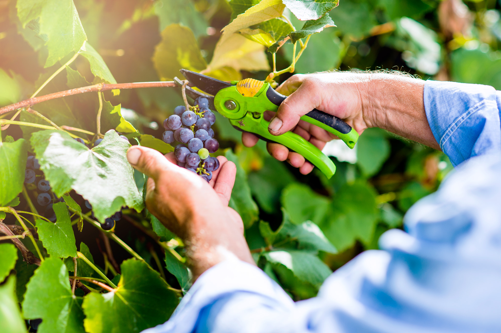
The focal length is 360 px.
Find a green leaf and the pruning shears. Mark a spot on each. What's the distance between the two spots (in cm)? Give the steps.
Green leaf: pixel (89, 170), depth ≈ 31.1 cm
Pruning shears: pixel (253, 120), depth ≈ 41.6 cm
Offset across the image ≈ 15.3 cm
Depth offset = 41.6 - 31.1 = 10.5 cm
Distance = √(offset across the image² + depth offset²) = √(15.3² + 10.5²) = 18.6 cm
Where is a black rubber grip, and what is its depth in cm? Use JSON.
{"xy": [313, 113], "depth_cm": 40.9}
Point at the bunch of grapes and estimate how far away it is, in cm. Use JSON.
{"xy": [193, 138], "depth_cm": 36.1}
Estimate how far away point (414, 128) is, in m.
0.464
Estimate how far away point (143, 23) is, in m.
0.570
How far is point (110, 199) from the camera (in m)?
0.306
